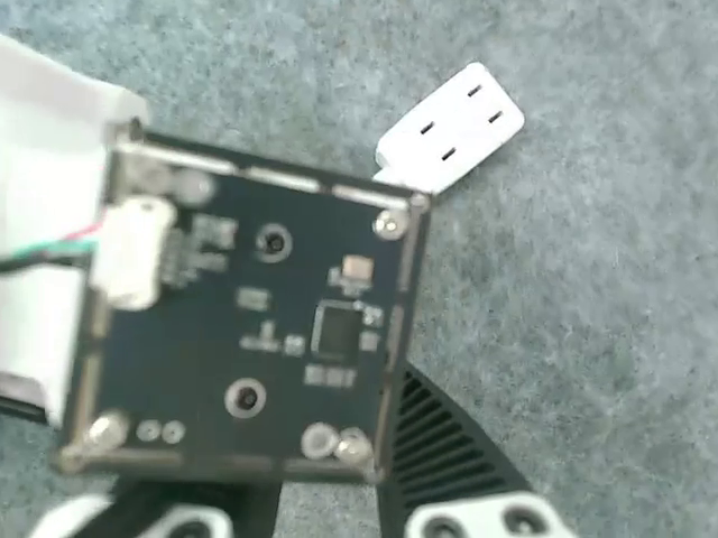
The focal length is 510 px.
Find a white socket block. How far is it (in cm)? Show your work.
Location: (449, 128)
Edges: (417, 106), (469, 171)
Size in pixels = sqrt((469 - 417)^2 + (171 - 106)^2) = 83 px
Physical size ≈ 3.1 cm
Depth = focal length * physical size / size in pixels = 510 * 3.1 / 83 = 19.0 cm
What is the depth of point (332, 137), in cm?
20.4
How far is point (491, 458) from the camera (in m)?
0.087
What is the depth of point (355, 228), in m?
0.069
